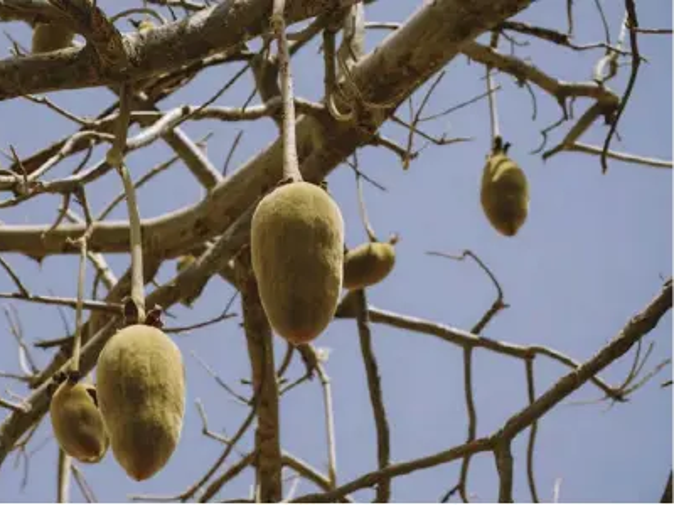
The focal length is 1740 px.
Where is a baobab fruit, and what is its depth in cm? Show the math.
Location: (299, 260)
Opposite edges: (295, 182), (299, 344)
Size in pixels = √((299 - 295)² + (344 - 182)²) = 162 px
Actual size ≈ 15.9 cm
Distance = focal length · actual size / size in pixels = 1740 · 15.9 / 162 = 170.8 cm
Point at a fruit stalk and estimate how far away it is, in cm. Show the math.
Location: (130, 202)
Opposite edges: (120, 88), (140, 320)
Size in pixels = √((140 - 120)² + (320 - 88)²) = 233 px
Actual size ≈ 28.6 cm
Distance = focal length · actual size / size in pixels = 1740 · 28.6 / 233 = 213.6 cm
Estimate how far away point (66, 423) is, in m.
2.091
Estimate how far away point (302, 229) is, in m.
1.712
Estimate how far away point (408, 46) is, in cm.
256.5
